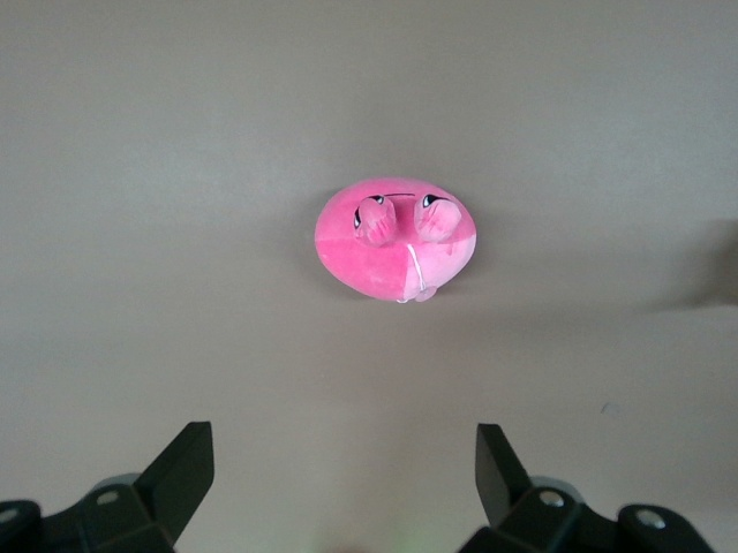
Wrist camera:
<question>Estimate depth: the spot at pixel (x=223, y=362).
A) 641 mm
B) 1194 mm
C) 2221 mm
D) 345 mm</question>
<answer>A</answer>
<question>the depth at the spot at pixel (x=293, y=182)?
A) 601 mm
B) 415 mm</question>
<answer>A</answer>
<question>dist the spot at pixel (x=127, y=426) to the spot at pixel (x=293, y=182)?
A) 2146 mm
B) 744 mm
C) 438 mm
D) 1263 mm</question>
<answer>C</answer>
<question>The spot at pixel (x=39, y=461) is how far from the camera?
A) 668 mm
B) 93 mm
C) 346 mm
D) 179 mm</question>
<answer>A</answer>
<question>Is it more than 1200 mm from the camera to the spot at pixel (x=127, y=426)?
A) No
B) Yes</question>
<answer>A</answer>
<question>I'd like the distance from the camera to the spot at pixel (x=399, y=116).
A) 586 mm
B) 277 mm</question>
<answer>A</answer>
